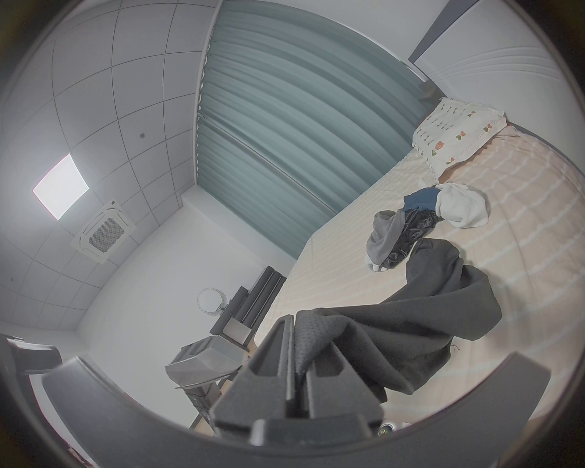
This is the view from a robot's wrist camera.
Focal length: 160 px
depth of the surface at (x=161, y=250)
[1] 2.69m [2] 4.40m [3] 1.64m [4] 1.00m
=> [1] 2.69m
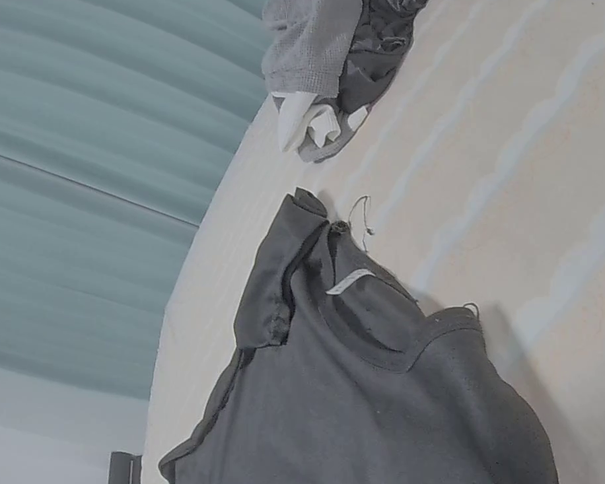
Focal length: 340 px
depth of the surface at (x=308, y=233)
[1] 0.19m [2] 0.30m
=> [2] 0.30m
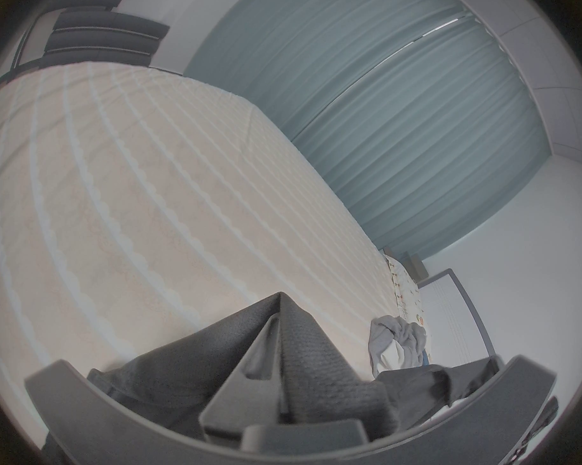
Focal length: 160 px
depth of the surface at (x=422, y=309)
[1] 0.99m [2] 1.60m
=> [1] 0.99m
